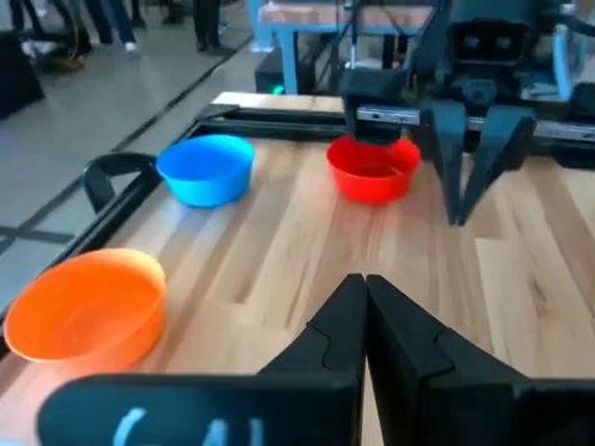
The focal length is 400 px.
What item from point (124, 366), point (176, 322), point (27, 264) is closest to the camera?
point (124, 366)

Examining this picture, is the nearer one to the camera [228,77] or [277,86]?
[277,86]

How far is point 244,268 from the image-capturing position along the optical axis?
16.75 inches

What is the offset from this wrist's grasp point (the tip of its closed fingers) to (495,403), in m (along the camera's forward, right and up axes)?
(-0.068, 0.000, 0.001)

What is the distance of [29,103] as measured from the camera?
3.240 meters

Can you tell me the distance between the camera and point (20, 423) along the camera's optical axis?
315 millimetres

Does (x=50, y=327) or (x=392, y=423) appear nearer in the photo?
(x=392, y=423)

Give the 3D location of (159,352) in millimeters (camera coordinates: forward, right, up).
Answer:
(353, -117, -111)

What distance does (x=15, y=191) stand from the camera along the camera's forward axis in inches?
86.01

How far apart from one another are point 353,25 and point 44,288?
1.411 meters

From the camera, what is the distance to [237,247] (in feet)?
1.487

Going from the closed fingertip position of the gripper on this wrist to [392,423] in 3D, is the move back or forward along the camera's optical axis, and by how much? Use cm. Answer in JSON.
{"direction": "back", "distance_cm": 3.2}

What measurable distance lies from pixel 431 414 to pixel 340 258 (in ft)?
1.217

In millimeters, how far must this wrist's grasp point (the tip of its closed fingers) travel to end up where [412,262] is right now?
322

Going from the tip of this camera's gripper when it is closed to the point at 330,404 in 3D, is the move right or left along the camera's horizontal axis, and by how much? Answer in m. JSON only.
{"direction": "left", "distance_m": 0.017}

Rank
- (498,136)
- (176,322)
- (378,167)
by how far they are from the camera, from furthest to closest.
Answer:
(378,167) > (176,322) > (498,136)

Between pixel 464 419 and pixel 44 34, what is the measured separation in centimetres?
479.1

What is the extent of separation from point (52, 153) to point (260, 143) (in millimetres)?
2357

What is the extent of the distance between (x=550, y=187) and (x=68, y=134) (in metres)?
2.914

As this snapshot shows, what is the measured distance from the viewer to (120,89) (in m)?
3.323

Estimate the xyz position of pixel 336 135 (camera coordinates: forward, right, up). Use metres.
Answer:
(0.631, 0.062, 0.137)

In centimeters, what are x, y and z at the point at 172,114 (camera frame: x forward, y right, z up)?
(288.1, -86.0, 75.4)

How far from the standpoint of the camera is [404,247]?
431mm

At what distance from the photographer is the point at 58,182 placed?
2.230 meters

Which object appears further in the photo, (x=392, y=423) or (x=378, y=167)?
(x=378, y=167)

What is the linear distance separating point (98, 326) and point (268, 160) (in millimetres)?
322

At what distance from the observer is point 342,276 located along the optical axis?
1.325 feet
